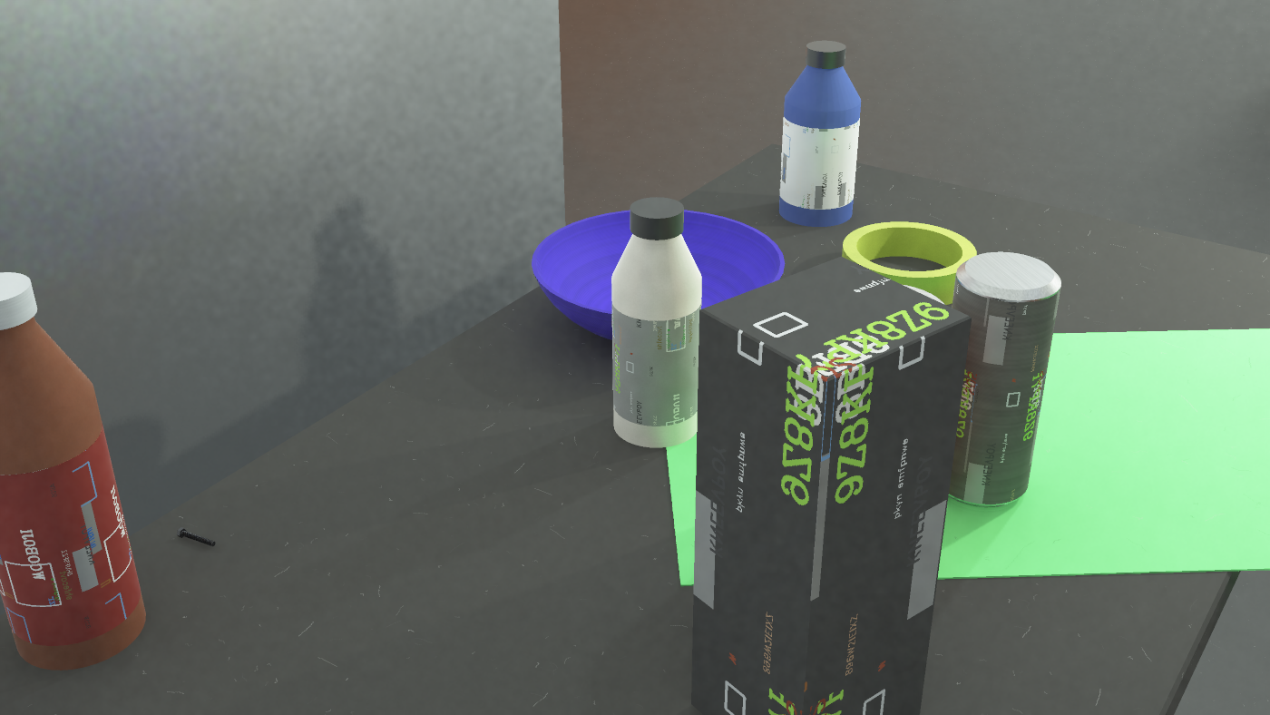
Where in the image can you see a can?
(1001, 373)

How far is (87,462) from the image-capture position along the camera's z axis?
0.614 m

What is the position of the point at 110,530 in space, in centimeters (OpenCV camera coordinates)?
(-24.3, 8.0, 63.6)

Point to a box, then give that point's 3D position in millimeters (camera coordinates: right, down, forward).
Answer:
(822, 493), at (69, 50, 504)

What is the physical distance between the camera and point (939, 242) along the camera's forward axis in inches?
40.30

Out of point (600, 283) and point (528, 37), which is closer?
point (600, 283)

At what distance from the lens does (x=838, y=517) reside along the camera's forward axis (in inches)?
20.37

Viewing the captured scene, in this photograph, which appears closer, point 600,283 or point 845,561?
point 845,561

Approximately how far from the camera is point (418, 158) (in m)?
1.229

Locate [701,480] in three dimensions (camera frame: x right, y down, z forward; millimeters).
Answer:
(27, 50, 563)

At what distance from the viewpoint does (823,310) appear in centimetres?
52.5

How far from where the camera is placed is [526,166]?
1.367m

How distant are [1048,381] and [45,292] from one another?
674 mm

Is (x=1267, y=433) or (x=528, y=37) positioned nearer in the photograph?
(x=1267, y=433)

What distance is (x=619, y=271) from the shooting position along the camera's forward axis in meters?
0.776

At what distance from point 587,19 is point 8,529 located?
3893 millimetres

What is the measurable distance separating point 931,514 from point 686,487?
9.28 inches

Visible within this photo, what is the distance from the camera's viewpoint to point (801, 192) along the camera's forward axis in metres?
1.080

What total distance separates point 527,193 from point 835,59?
1.423 feet
